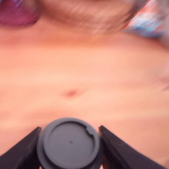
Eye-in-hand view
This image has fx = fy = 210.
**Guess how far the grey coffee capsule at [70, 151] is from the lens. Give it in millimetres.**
Around 97 mm.

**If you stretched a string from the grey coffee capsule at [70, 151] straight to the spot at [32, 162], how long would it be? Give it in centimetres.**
Just about 2.2 cm.

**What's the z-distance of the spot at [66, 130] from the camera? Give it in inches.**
Roughly 4.2 in from the viewpoint.

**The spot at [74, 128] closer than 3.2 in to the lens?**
no

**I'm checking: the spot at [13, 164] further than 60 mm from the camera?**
yes

